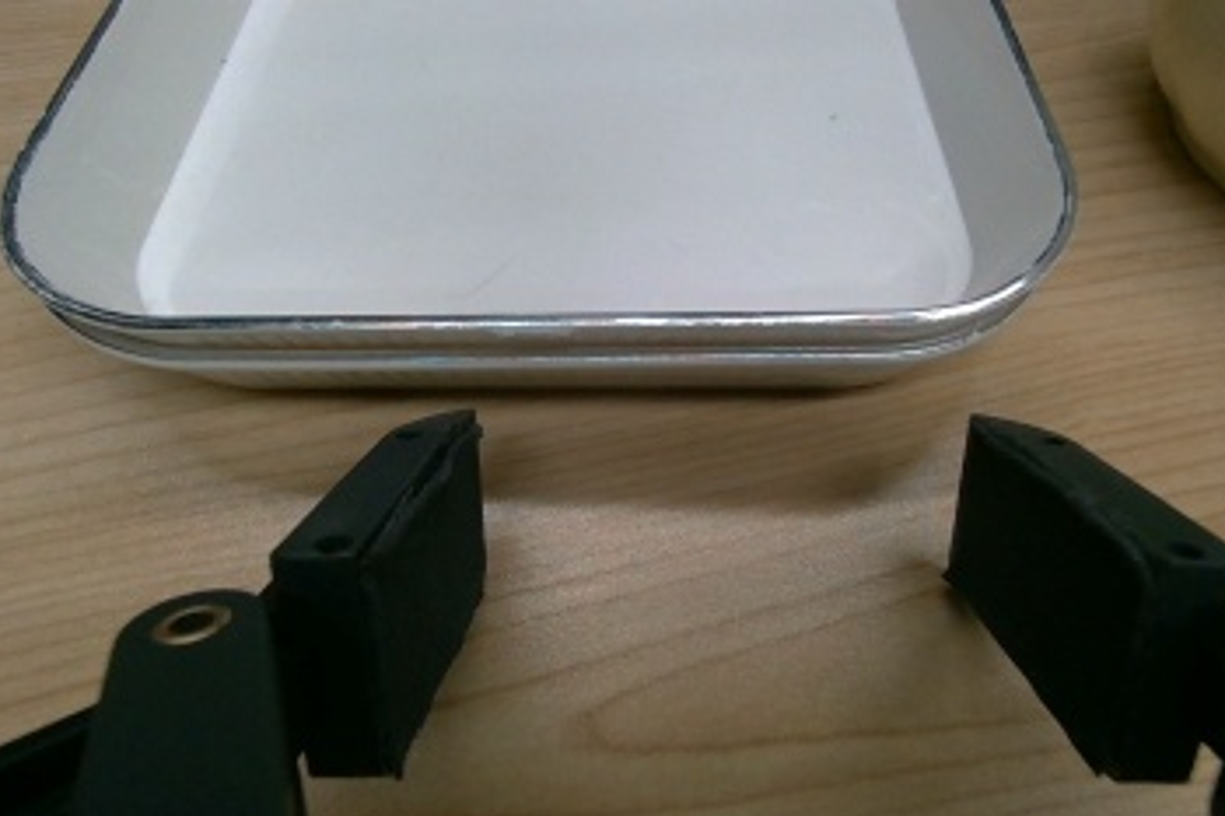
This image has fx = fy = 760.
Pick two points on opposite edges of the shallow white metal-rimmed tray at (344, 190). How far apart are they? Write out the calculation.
Real size ≈ 15.0 cm
Opposite edges: (8, 192), (1072, 192)
Apparent size = 1072 − 8 = 1064 px
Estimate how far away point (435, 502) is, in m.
0.075
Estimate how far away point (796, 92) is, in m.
0.150
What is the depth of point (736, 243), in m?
0.130
